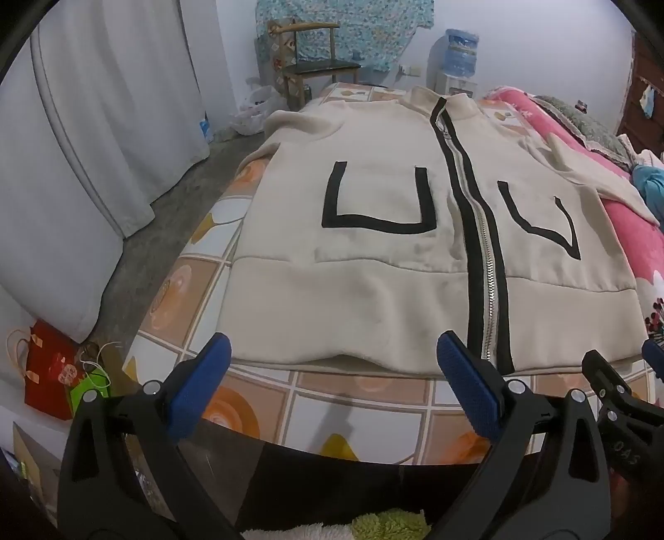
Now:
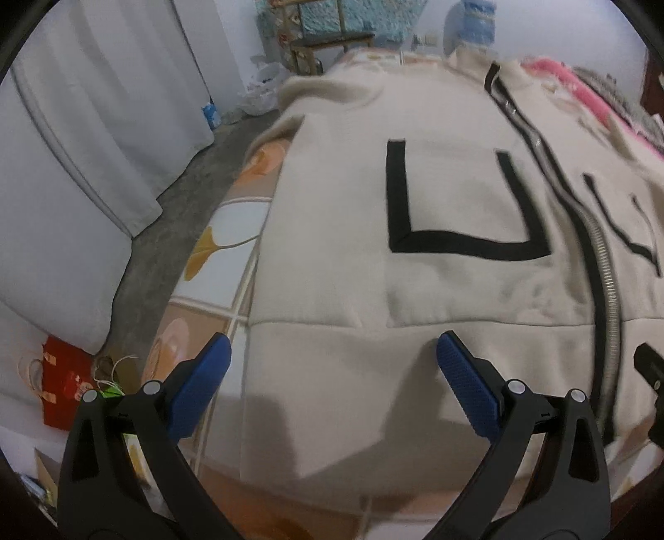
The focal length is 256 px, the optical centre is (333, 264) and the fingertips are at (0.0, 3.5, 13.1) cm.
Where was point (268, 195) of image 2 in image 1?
[251, 194]
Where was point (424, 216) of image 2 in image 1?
[347, 207]
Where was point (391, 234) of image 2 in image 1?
[323, 217]
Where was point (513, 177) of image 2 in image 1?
[425, 183]
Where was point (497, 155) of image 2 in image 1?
[416, 169]
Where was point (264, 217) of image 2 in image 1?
[247, 208]
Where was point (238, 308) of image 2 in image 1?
[226, 257]
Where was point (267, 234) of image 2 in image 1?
[248, 217]
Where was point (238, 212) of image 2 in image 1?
[230, 204]
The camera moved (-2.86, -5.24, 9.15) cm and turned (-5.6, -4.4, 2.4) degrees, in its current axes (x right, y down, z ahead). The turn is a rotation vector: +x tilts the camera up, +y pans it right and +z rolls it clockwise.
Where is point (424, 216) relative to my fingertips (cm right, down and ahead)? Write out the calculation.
In image 1: (347, 207)
Lens distortion: too large to triangulate
Estimated depth ≈ 15.4 cm
Right of the camera ≈ 5.8 cm
Down from the camera ≈ -3.1 cm
Offset = (right, down, depth) − fingertips = (5.8, -3.1, 15.4) − (0.0, 3.5, 13.1) = (5.8, -6.6, 2.3) cm
If I closed now, would that point be between the fingertips? no
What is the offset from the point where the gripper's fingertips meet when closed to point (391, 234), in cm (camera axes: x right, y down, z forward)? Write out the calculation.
In image 1: (323, 217)
Lens distortion: small
Without the rotation = (323, 217) rotated by (5.6, 4.4, -2.4) degrees = (340, 191)
Disparity in x = 340 − 391 = -51 px
Pixels from centre = 340 − 333 = 7 px
Depth = (focal length × move right − pixels from centre × move ahead) ÷ disparity = (256 × (-2.86) − 7 × 9.15) ÷ (-51) = (-732.16 − 64.05) ÷ (-51) = -796.21 ÷ (-51) = 15.6 cm
Right of the camera = (x − centre x) × depth ÷ focal length = (391 − 333) × 15.6 ÷ 256 = 3.5 cm
Down from the camera = (y − centre y) × depth ÷ focal length = (234 − 264) × 15.6 ÷ 256 = -1.8 cm
Offset = (right, down, depth) − fingertips = (3.5, -1.8, 15.6) − (0.0, 3.5, 13.1) = (3.5, -5.3, 2.5) cm
If I closed now, would that point be between the fingertips? no
